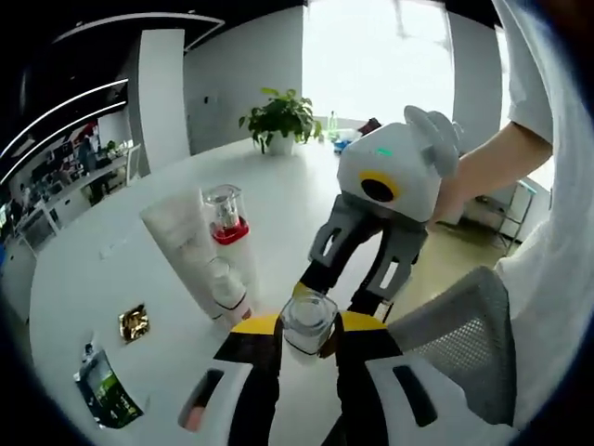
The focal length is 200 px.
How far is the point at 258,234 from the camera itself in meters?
0.402

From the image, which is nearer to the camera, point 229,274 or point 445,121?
point 445,121

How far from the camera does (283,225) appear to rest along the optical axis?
43.0 centimetres

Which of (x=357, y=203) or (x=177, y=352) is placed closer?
(x=357, y=203)

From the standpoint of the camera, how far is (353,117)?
204.3 centimetres

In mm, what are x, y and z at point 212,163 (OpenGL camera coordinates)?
(-444, 299, -879)

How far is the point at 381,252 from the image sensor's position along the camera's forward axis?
0.490ft

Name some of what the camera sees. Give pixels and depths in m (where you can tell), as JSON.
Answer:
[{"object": "leaning white tube", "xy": [183, 243], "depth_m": 0.149}, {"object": "red-collared bottle", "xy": [225, 215], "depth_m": 0.187}, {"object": "white table", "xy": [111, 260]}, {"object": "clear-capped bottle", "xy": [308, 323]}]

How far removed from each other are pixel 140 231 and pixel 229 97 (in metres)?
2.899

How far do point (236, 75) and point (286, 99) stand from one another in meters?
2.279

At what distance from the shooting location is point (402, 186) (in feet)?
0.347

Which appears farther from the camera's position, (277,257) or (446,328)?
(277,257)

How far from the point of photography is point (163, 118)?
76.29 inches

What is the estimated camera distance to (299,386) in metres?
0.164

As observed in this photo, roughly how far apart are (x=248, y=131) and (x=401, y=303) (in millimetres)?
2860

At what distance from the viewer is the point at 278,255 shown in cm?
34.9

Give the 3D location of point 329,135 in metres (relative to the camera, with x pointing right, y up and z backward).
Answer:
(0.218, 0.667, -1.381)

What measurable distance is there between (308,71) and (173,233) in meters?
2.591
